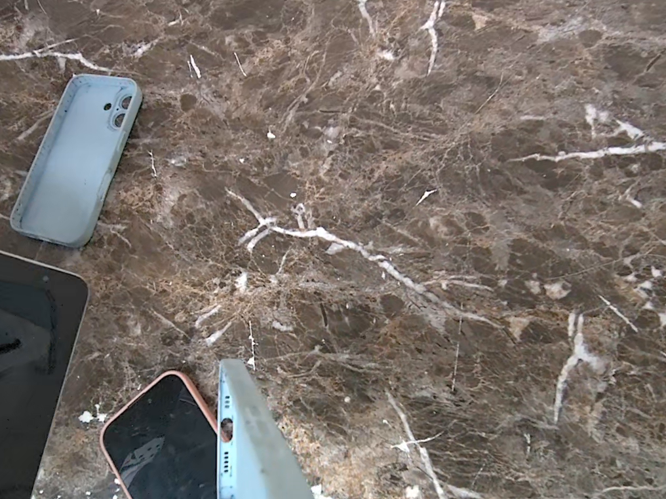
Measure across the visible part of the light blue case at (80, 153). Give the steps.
Actual span ≈ 15.4 cm
Endpoints: (45, 239), (113, 76)
Span in pixels = √((113 - 45)² + (239 - 76)²) = 177 px
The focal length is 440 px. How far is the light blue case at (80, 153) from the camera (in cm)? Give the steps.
Distance from the camera = focal length × actual span / span in pixels = 440 × 15.4 / 177 = 38.3 cm
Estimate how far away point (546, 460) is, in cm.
27.5
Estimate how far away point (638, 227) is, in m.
0.304
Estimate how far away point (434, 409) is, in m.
0.292
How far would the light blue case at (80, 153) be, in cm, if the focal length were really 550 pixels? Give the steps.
Distance from the camera = focal length × actual span / span in pixels = 550 × 15.4 / 177 = 47.9 cm
